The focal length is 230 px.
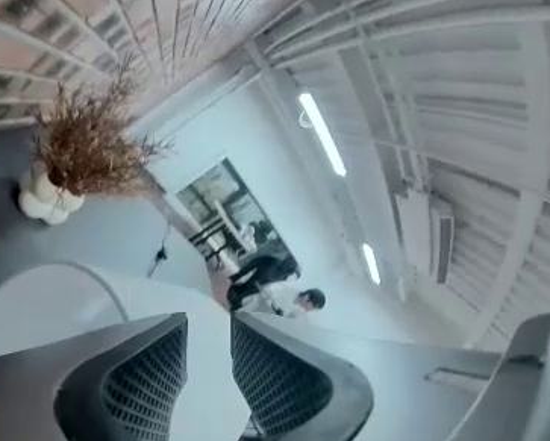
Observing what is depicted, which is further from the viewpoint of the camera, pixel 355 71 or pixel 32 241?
pixel 355 71

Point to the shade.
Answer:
[32,311]

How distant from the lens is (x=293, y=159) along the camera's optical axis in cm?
428.0

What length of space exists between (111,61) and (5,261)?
21.88 inches

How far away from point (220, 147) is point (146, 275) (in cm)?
348.1

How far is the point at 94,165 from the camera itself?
9.22 inches

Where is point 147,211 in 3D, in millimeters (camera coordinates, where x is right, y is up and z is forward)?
(-467, 26, 758)

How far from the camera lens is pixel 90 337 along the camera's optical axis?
0.063 meters

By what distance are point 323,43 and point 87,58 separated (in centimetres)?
244.5

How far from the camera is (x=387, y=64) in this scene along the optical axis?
1865mm

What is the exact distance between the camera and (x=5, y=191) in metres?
0.203

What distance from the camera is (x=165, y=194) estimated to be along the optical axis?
3626 millimetres

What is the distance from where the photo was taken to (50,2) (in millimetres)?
102

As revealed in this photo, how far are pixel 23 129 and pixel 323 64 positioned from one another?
305.1cm

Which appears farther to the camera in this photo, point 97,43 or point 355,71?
point 355,71

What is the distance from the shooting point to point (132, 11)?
0.269 metres

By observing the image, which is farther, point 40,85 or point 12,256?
point 40,85

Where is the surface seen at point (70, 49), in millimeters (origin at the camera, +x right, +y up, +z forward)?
(-323, 290, 215)
